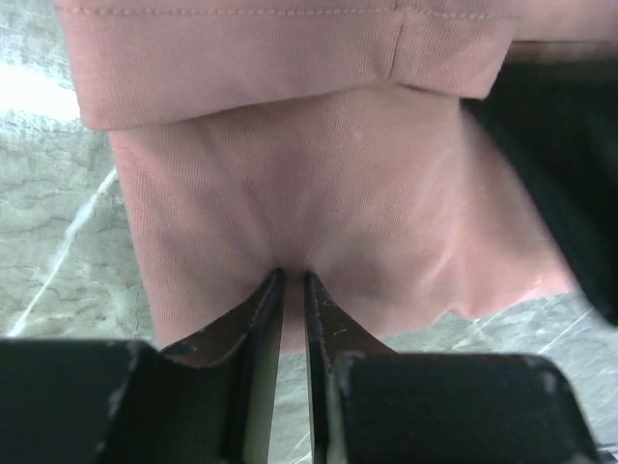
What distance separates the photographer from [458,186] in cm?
14.6

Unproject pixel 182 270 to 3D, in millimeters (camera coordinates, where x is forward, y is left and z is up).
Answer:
(129, 43, -12)

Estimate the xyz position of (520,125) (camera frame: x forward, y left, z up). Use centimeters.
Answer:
(10.9, -6.2, 3.2)

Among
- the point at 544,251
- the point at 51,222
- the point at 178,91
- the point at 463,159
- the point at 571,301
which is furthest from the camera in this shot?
the point at 571,301

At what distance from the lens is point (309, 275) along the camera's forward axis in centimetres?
14.0

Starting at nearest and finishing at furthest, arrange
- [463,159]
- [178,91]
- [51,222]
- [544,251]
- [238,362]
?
[238,362]
[178,91]
[51,222]
[463,159]
[544,251]

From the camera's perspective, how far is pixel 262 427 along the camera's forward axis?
10.1 cm

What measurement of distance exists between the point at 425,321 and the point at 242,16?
0.147 m

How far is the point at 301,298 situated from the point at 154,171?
76 mm

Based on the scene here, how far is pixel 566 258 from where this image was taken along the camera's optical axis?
10.3 cm

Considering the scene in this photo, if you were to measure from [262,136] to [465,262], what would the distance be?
10.9 centimetres

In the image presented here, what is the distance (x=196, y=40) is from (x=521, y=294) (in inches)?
6.91

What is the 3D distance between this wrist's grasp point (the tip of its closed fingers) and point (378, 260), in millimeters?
35

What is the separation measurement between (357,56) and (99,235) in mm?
97

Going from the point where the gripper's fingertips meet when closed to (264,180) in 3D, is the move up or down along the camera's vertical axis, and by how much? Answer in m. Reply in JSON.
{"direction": "up", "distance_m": 0.035}

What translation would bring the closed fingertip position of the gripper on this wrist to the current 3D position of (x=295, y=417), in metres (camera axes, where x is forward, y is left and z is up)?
(0.064, 0.001, -0.086)

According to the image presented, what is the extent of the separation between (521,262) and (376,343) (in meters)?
0.124

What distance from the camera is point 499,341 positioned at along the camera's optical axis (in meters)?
0.239

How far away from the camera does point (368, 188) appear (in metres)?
0.133

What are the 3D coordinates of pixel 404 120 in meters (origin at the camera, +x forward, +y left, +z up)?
(0.124, -0.032, 0.037)

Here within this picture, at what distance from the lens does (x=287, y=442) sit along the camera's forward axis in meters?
0.226

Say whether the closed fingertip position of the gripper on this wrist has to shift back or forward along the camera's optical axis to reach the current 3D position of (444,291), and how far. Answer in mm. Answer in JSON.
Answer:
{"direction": "forward", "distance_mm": 22}

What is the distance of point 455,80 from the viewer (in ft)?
0.369

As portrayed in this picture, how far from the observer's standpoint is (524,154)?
0.111 meters

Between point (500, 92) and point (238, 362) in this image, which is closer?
point (238, 362)

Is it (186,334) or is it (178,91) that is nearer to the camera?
(178,91)

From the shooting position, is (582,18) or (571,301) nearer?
(582,18)
